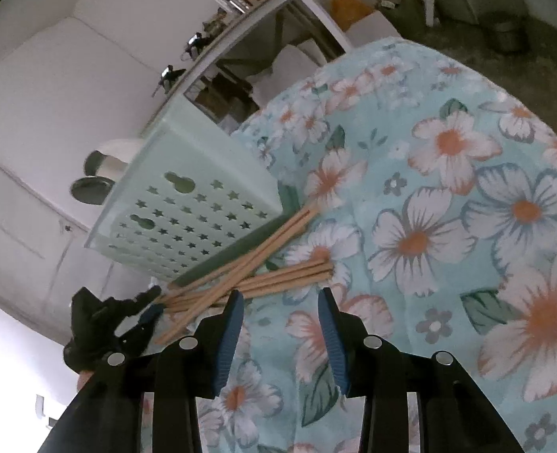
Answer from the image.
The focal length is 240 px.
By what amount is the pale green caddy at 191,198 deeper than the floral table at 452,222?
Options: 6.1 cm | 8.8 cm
6.1 cm
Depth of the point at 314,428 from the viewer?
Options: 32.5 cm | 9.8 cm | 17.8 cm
9.8 cm
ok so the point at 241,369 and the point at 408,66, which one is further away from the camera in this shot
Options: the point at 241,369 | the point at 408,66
the point at 408,66
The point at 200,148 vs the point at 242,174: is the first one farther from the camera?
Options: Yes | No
No
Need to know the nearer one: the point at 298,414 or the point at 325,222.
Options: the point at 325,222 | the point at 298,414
the point at 298,414
